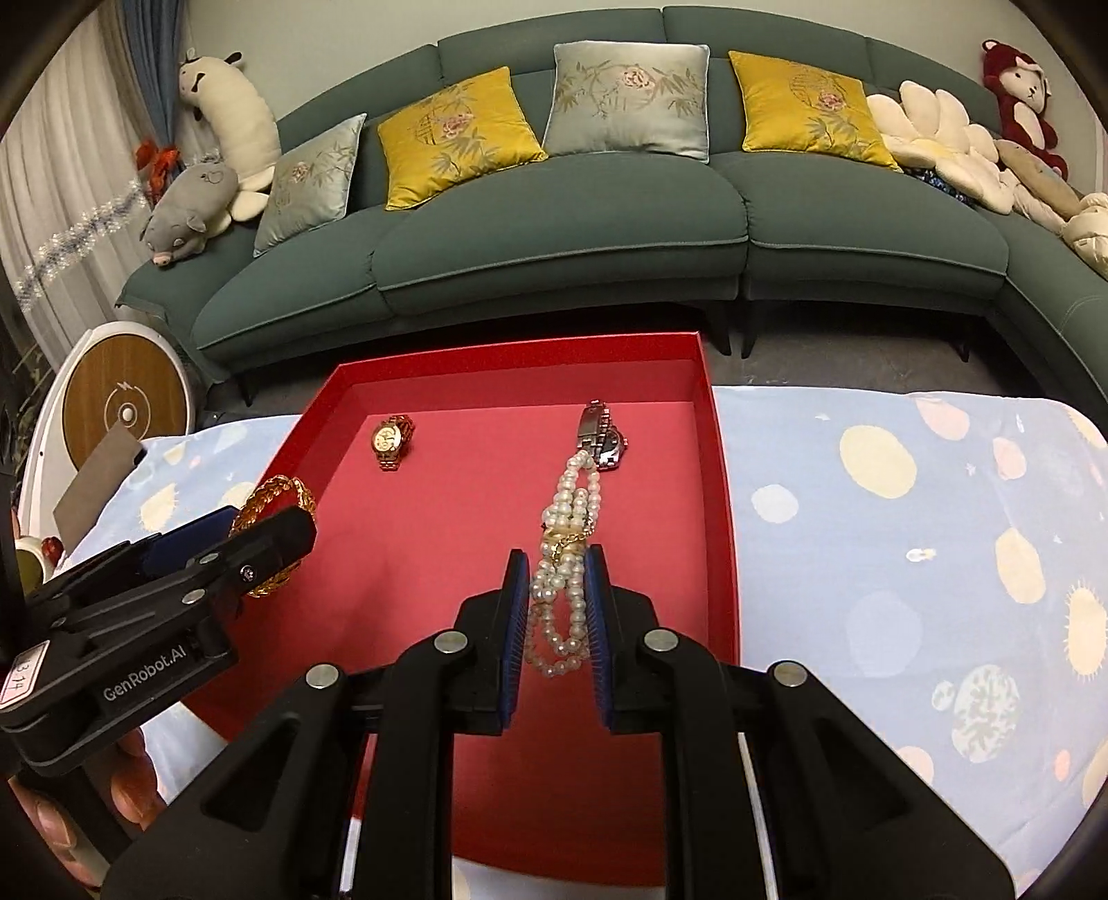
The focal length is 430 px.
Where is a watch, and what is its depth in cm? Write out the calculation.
Location: (394, 433)
Edge pixels: (381, 468), (398, 415)
Apparent size = √((398 − 381)² + (468 − 415)²) = 56 px
Actual size ≈ 3.5 cm
Depth = focal length × actual size ÷ apparent size = 430 × 3.5 ÷ 56 = 26.9 cm
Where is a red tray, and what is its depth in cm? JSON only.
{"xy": [555, 798], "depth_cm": 12.0}
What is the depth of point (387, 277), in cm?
73.3
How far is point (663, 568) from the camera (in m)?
0.180
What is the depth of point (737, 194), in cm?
60.1
